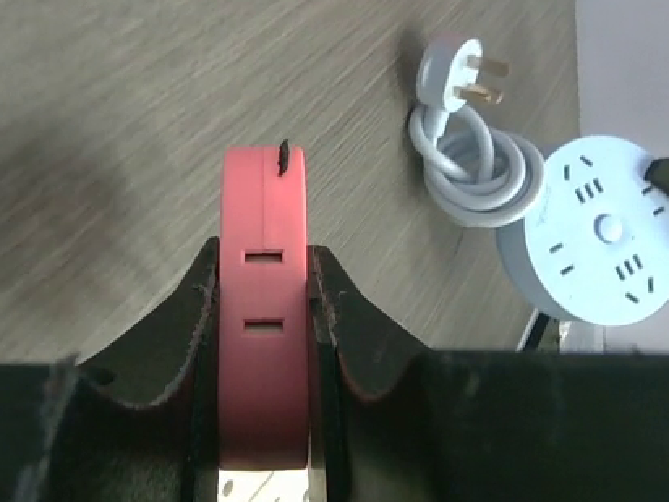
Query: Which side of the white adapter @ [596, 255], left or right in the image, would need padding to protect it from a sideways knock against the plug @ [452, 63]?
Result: left
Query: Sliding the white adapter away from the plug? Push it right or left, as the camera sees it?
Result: right
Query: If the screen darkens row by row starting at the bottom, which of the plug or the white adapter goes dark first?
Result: the white adapter
